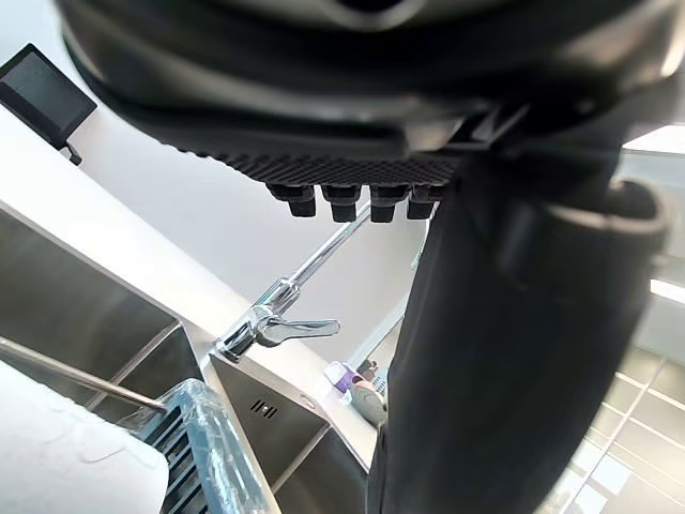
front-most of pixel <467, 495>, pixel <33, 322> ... pixel <467, 495>
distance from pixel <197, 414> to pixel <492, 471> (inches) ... 11
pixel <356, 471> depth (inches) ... 20
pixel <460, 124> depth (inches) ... 2
